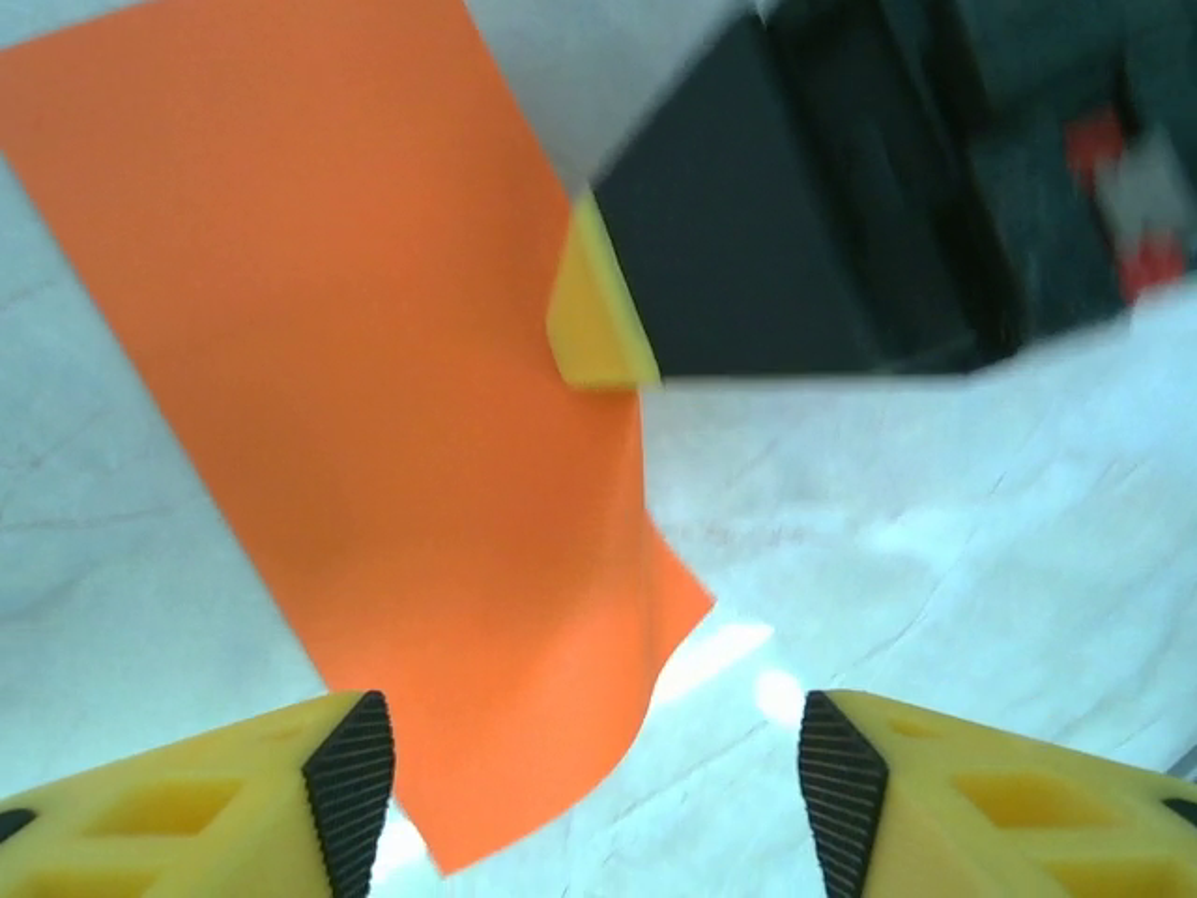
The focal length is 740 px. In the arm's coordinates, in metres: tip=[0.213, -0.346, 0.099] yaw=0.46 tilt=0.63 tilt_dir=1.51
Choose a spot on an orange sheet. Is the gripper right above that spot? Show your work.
Orange sheet: pixel (302, 197)
Going straight down, the gripper lands at: (470, 631)
Error right in the image: about -0.039 m
Error up in the image: about 0.097 m
Image right, in the arm's axes = (cos(yaw), sin(yaw)) = (cos(0.46), sin(0.46)) = (0.896, 0.444)
Image up, in the arm's axes = (-sin(yaw), cos(yaw)) = (-0.444, 0.896)
Move = error right * image right + error up * image up = -0.039 * (0.896, 0.444) + 0.097 * (-0.444, 0.896) = (-0.078, 0.070) m
Goal = tip + move = (0.213, -0.346) + (-0.078, 0.070) = (0.135, -0.276) m
Distance to move = sqrt((-0.078)^2 + 0.070^2) = 0.105 m
Lined up (within 0.02 m)? 0.105 >= 0.02, so no
